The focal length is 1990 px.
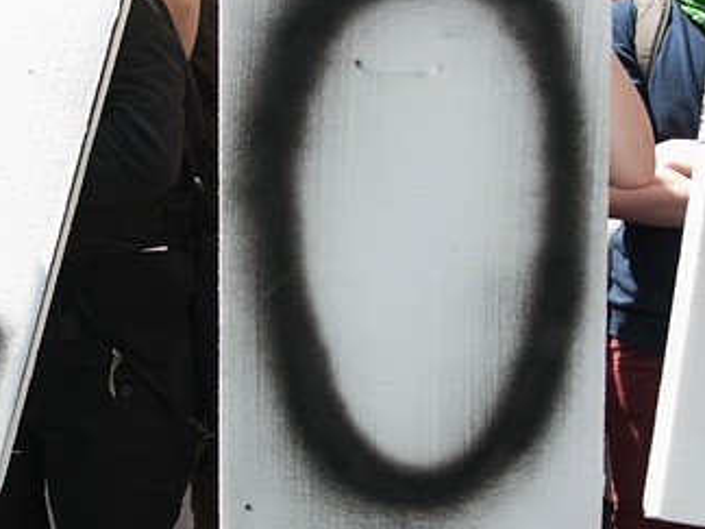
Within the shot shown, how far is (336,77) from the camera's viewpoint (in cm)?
236

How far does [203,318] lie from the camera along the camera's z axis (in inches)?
118

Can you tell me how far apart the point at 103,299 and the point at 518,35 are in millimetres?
800

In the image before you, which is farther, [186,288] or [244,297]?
[186,288]

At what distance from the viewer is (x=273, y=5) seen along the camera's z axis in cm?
236

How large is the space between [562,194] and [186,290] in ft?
2.51

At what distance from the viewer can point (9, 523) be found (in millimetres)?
2931

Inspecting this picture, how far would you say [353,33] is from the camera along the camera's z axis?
2357 millimetres

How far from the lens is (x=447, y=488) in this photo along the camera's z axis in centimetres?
244

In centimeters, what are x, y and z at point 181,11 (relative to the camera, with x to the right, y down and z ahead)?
(-26, -38, 299)

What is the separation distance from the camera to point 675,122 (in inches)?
131

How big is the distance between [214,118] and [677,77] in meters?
0.79

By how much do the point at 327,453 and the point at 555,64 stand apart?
543 mm

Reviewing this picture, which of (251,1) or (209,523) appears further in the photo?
(209,523)

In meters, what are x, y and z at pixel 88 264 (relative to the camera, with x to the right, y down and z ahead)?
(-0.38, 0.00, 2.84)

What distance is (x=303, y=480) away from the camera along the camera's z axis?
2.43 meters

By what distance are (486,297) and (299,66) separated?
354 mm

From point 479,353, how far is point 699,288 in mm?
275

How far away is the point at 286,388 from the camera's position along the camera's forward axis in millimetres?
2399

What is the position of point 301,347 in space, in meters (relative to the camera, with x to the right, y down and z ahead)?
(-0.06, 0.10, 2.39)
